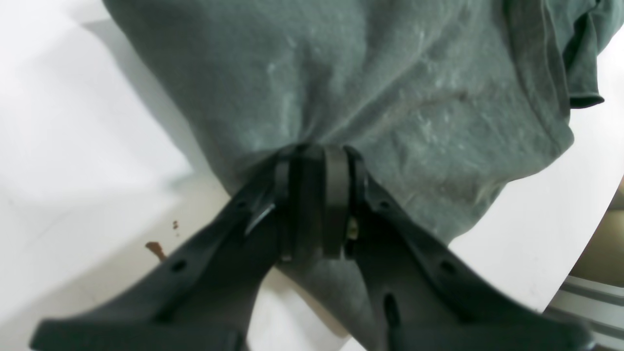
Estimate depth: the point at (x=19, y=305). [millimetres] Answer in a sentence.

The point at (x=19, y=305) is at a depth of 82mm.

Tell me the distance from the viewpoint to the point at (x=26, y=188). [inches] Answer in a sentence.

From where the picture was taken, the point at (x=26, y=188) is about 3.2in away.

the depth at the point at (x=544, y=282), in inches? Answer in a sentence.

The point at (x=544, y=282) has a depth from the camera of 8.7in.

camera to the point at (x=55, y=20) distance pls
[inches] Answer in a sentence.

Seen from the camera, the point at (x=55, y=20) lies at a depth of 3.2in.

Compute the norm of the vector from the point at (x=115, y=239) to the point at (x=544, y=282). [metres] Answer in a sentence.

The direct distance between the point at (x=115, y=239) and the point at (x=544, y=282) works out to 0.300m.

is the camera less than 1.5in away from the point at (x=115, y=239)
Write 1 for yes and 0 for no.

0

